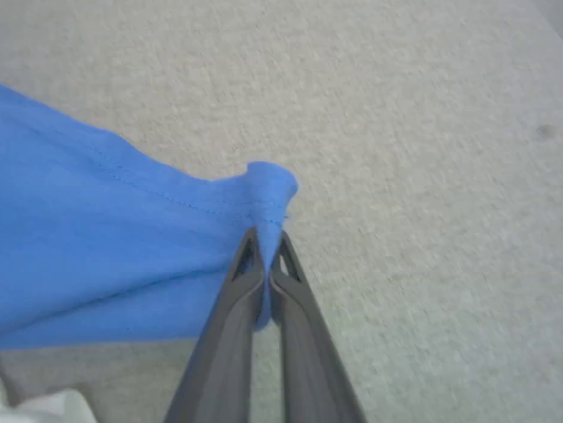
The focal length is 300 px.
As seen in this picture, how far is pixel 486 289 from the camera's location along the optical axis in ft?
0.442

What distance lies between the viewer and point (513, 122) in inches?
6.47

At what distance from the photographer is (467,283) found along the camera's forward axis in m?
0.134

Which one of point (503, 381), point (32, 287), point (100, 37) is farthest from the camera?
point (100, 37)

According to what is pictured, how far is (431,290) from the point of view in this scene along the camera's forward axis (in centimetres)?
13.0

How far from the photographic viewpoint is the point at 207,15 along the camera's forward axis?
0.549ft

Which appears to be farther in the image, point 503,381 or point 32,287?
point 503,381

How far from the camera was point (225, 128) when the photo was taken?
0.141 meters

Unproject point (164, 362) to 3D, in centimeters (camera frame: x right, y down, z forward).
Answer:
(-4.4, 5.7, 10.9)

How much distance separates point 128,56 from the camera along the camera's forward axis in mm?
152

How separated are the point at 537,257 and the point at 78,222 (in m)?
0.202

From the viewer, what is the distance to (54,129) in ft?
0.415

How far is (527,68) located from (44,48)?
0.916 feet

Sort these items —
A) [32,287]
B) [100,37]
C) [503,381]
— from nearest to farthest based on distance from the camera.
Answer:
[32,287] < [503,381] < [100,37]

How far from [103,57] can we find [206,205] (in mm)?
107

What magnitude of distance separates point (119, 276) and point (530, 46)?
0.871 feet

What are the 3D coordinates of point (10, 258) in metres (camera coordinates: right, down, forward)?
(-0.108, 0.019, 0.108)

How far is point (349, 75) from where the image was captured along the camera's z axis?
0.161m

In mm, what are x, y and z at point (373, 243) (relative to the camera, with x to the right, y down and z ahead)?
(40, 14, 133)

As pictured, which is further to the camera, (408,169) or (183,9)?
(183,9)

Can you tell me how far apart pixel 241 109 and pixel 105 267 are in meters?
0.094
